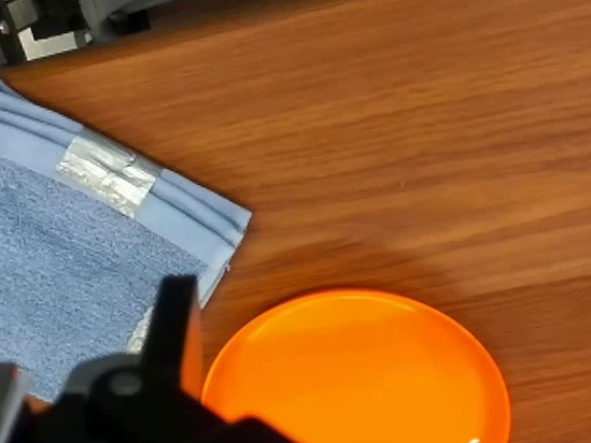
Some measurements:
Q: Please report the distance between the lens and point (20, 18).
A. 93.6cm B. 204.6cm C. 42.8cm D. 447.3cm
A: C
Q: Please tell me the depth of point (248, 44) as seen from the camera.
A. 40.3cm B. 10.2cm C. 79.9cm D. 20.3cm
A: A
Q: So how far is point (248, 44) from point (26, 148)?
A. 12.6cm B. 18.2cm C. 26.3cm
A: A
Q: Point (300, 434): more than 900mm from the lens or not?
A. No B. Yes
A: A
